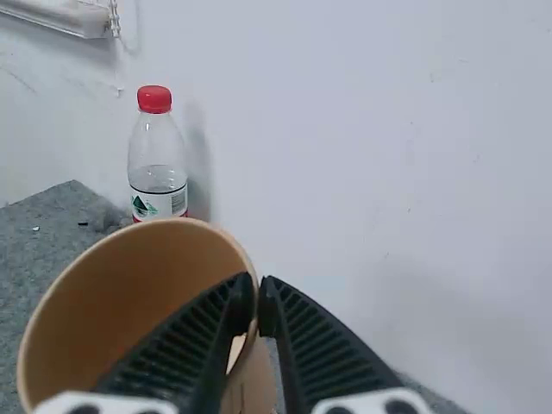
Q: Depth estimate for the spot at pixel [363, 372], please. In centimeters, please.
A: Around 8.5 centimeters.
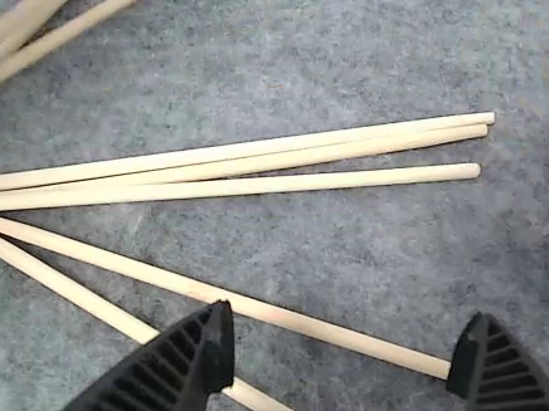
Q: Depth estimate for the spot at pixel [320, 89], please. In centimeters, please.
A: Around 21.6 centimeters.
